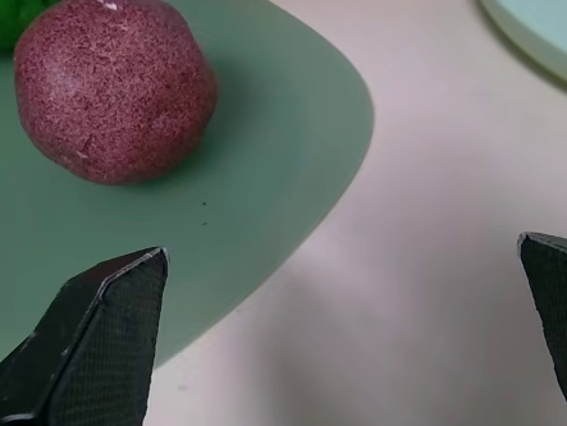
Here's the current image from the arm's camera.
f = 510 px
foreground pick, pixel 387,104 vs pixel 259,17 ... pixel 387,104
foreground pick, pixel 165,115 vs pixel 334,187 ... pixel 165,115
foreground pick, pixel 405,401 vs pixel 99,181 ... pixel 405,401
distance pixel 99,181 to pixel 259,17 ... 115 mm
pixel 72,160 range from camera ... 152 mm
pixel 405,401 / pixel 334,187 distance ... 75 mm
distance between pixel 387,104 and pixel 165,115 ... 91 mm
